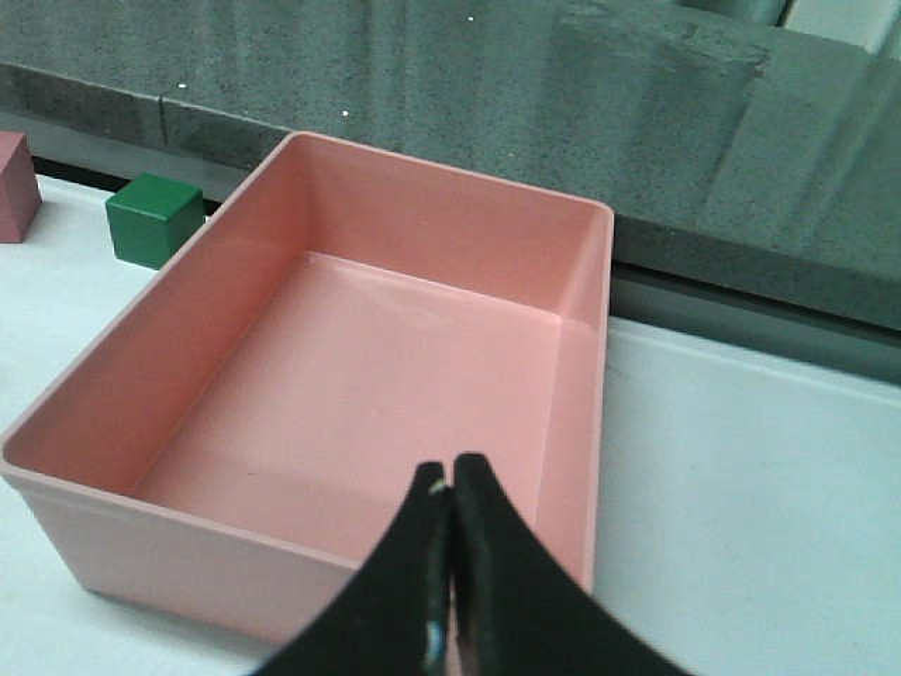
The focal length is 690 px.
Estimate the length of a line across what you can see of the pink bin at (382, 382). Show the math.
Actual size ~ 25.0 cm
Opposite edges: (62, 375), (601, 406)
Size in pixels = sqrt((601 - 62)**2 + (406 - 375)**2) = 540 px
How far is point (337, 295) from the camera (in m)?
0.527
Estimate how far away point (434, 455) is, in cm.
42.6
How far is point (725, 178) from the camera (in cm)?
58.0
